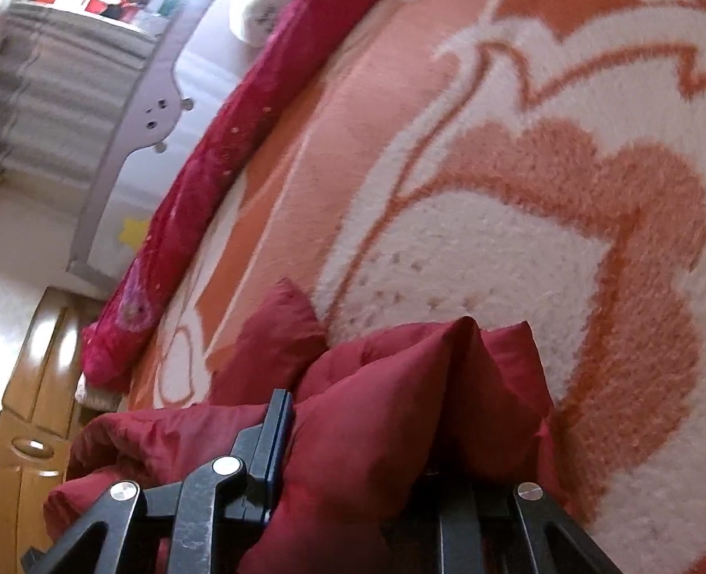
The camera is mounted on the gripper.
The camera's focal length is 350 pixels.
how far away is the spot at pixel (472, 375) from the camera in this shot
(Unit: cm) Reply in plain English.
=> Seen from the camera, the spot at pixel (472, 375) lies at a depth of 8.1 cm.
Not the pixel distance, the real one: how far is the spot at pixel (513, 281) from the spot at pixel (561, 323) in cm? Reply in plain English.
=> Measured in 3D, the distance from the spot at pixel (513, 281) to the spot at pixel (561, 323) is 3.7 cm.
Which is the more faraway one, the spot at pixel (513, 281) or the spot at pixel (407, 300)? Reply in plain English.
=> Measured from the camera, the farther of the spot at pixel (513, 281) and the spot at pixel (407, 300) is the spot at pixel (407, 300).
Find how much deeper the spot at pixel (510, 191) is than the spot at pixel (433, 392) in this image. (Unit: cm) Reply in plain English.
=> The difference in camera distance, the spot at pixel (510, 191) minus the spot at pixel (433, 392), is 10.9 cm.
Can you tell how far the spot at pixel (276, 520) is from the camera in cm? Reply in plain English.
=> The distance from the camera to the spot at pixel (276, 520) is 6.3 cm.
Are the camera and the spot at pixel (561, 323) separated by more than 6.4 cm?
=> yes
